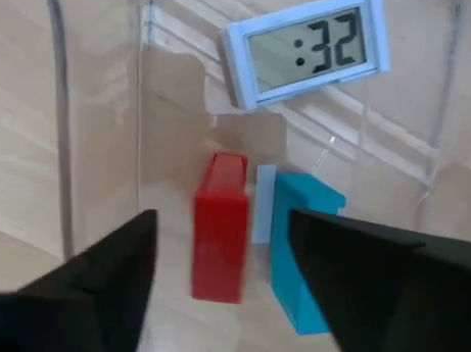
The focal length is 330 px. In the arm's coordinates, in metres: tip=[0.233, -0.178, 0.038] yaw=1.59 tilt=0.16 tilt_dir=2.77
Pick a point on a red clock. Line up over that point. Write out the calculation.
Red clock: at (221, 228)
Going straight down, the gripper lands at: (228, 224)
Gap right in the picture ≈ -0.003 m
Gap up in the picture ≈ 0.001 m
Picture right, in the arm's axes = (cos(yaw), sin(yaw)) = (cos(1.59), sin(1.59)) = (-0.019, 1.000)
Picture up, in the arm's axes = (-sin(yaw), cos(yaw)) = (-1.000, -0.019)
Move = gap right · picture right + gap up · picture up = -0.003 · (-0.019, 1.000) + 0.001 · (-1.000, -0.019) = (-0.001, -0.003) m
Goal = tip + move = (0.233, -0.178) + (-0.001, -0.003) = (0.232, -0.181) m
Distance to move = √((-0.001)² + (-0.003)²) = 0.003 m
Lined up already (within 0.02 m)? 0.003 < 0.02, so yes
